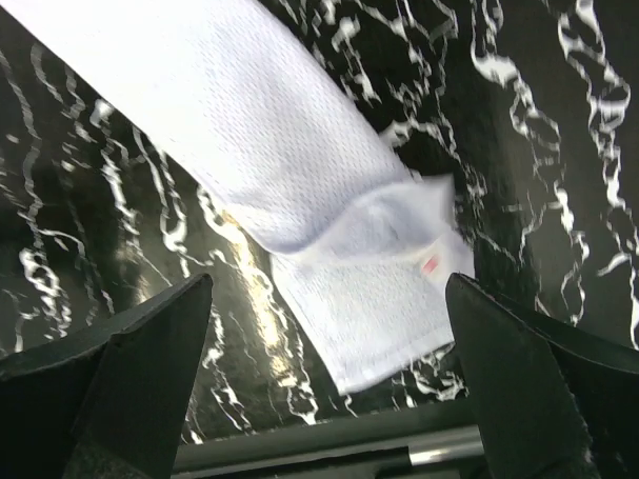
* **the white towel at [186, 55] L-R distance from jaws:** left 10.1cm
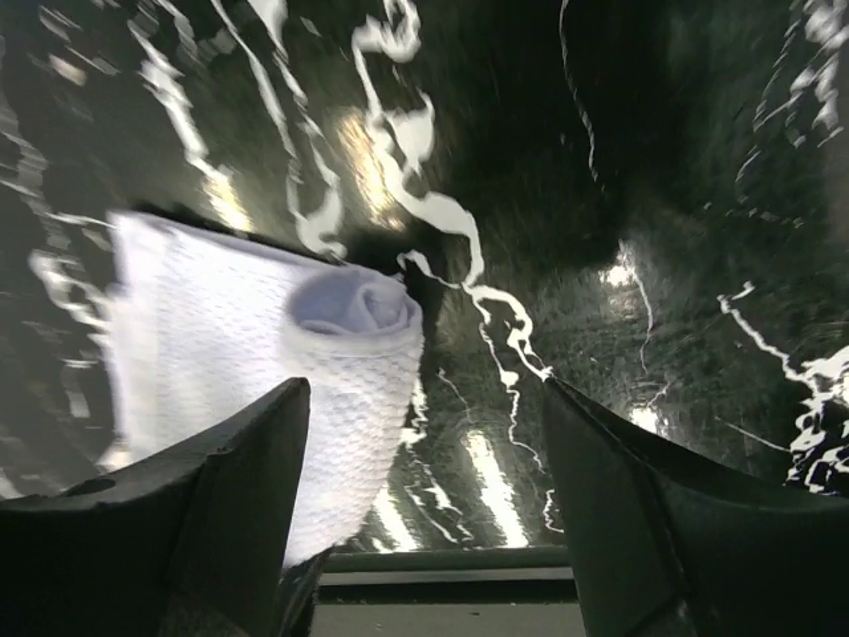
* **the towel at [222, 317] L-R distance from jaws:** left 8.4cm
